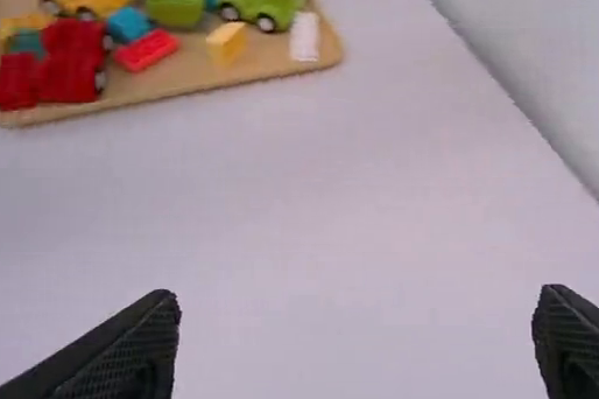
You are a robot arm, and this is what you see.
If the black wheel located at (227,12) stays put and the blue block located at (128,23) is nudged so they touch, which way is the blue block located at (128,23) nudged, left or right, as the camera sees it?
right
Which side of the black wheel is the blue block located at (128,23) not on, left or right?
right
